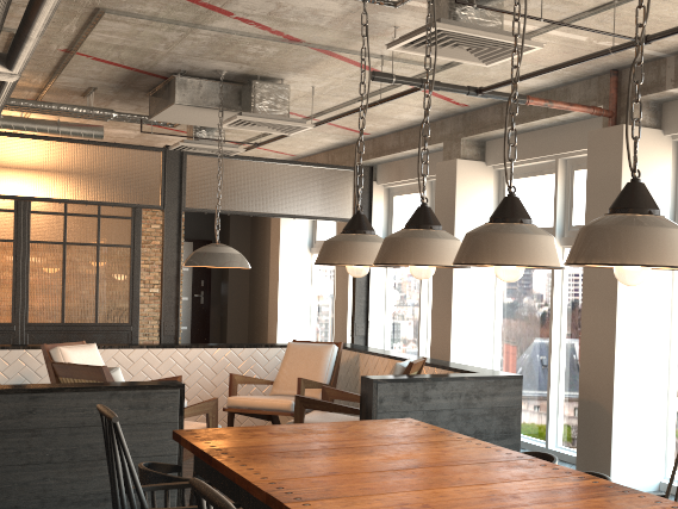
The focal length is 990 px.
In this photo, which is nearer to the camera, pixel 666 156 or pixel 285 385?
pixel 666 156

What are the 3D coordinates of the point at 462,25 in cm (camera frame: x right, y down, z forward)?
(60, -112, 495)

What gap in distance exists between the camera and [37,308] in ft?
37.2

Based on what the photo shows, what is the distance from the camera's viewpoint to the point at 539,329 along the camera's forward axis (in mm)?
8891

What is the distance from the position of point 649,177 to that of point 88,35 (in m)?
3.95

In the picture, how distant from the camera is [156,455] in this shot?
6.42 m

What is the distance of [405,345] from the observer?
11724 mm

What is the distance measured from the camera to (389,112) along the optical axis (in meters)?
9.81

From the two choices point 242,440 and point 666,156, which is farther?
point 666,156

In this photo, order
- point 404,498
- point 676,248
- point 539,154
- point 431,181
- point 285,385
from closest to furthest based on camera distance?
1. point 676,248
2. point 404,498
3. point 539,154
4. point 285,385
5. point 431,181

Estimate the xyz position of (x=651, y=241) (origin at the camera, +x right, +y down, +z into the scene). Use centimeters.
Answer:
(75, -4, 234)

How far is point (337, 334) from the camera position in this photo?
12.4 m

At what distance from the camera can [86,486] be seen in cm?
629

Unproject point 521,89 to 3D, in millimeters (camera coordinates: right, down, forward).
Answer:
(1477, -1361, 8154)

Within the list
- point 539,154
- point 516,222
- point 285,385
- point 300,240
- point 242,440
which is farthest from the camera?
point 300,240

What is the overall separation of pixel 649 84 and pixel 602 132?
1.76 feet

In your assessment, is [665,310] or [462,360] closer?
[665,310]

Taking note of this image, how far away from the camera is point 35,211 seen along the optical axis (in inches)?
446

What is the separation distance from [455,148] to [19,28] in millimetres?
4668

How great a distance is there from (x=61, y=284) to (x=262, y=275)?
5.60 m

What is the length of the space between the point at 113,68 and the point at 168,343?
2.71 m

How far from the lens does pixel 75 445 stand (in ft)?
20.6

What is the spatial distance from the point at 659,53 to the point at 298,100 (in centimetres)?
391
